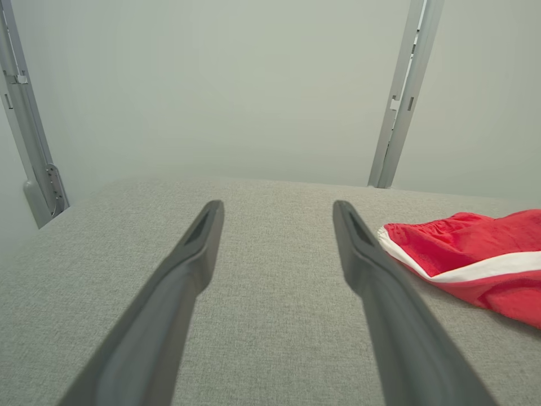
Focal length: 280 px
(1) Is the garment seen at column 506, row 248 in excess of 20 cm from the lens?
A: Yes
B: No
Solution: A: Yes
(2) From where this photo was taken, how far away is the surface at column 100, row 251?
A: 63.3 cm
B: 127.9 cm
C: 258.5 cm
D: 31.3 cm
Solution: D: 31.3 cm
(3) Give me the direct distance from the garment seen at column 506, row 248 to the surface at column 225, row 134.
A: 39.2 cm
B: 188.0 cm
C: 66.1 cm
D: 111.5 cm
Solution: C: 66.1 cm
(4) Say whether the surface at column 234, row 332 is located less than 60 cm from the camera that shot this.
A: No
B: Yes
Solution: B: Yes
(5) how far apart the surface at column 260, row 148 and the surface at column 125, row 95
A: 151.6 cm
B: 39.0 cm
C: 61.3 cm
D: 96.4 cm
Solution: B: 39.0 cm
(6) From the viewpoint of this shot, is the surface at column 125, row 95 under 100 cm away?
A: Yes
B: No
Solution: A: Yes
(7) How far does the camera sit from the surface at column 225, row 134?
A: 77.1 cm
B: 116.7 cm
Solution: A: 77.1 cm
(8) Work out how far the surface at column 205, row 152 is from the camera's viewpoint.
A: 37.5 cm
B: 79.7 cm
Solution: B: 79.7 cm
